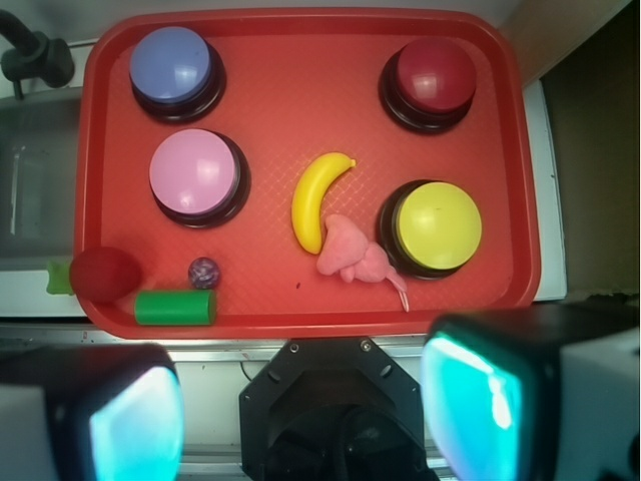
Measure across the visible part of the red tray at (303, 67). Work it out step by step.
Physical size ≈ 40.2 cm
Opposite edges: (77, 178), (530, 167)
Size in pixels = √((530 − 77)² + (178 − 167)²) = 453 px
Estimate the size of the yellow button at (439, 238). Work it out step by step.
Physical size ≈ 6.9 cm
Opposite edges: (439, 182), (439, 269)
Size in pixels = 269 − 182 = 87 px
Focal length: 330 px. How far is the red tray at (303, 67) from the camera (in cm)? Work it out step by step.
Distance from the camera = focal length × physical size ÷ size in pixels = 330 × 40.2 ÷ 453 = 29.3 cm
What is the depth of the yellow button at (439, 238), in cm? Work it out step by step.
Distance from the camera = focal length × physical size ÷ size in pixels = 330 × 6.9 ÷ 87 = 26.2 cm
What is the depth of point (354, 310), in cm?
29.0
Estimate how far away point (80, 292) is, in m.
0.250
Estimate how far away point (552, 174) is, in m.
0.313
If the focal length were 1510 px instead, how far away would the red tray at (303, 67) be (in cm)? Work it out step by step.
Distance from the camera = focal length × physical size ÷ size in pixels = 1510 × 40.2 ÷ 453 = 134.0 cm
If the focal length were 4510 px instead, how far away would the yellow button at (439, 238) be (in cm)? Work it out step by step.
Distance from the camera = focal length × physical size ÷ size in pixels = 4510 × 6.9 ÷ 87 = 357.7 cm
